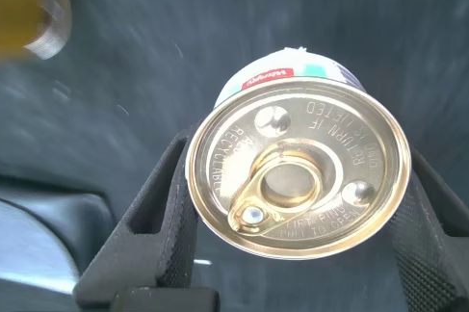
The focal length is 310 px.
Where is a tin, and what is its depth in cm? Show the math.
Location: (299, 158)
Opposite edges: (221, 237), (365, 93)
Size in the image = √((365 - 221)² + (237 - 93)²) = 204 px
True size ≈ 6.4 cm
Depth = focal length × true size / size in the image = 310 × 6.4 / 204 = 9.7 cm
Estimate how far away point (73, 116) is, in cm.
19.6
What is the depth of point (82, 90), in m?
0.188
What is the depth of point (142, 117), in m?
0.192
